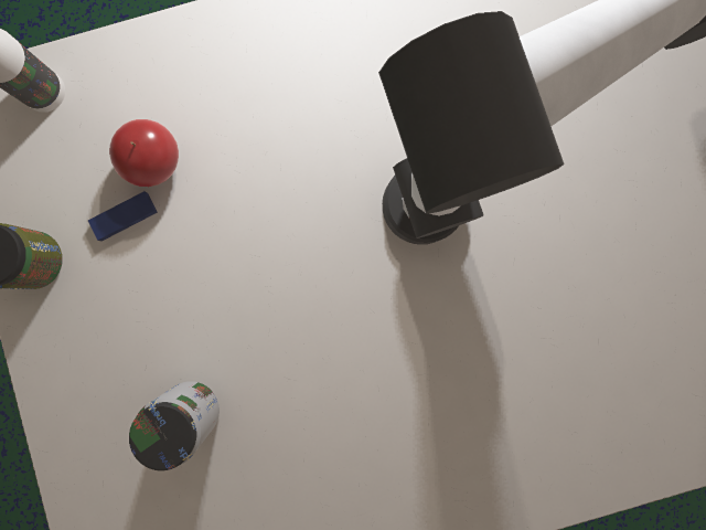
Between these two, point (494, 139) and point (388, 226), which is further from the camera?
point (388, 226)

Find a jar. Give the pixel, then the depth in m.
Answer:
(173,425), 0.547 m

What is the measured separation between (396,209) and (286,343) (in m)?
0.214

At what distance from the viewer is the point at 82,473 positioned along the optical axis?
0.669 m

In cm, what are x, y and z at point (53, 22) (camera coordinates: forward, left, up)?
(151.6, 84.3, 68.1)

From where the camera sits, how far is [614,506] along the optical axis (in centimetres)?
71.2

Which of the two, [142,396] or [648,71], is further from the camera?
[648,71]

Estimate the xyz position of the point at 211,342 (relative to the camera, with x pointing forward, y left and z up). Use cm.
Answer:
(68.8, 17.8, -9.8)

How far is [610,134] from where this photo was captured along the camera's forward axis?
73.6cm

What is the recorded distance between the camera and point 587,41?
35.6 cm

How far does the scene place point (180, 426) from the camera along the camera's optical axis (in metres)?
0.548

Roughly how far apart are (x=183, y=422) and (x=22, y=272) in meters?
0.252

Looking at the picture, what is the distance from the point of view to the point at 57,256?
66.3 centimetres

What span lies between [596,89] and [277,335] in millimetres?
453

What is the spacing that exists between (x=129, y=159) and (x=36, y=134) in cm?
16.8

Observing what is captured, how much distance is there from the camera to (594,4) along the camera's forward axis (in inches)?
16.19

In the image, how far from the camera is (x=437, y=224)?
23.00 inches

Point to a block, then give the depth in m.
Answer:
[122,216], 0.675 m

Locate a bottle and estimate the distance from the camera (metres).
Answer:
(7, 63), 0.569 metres
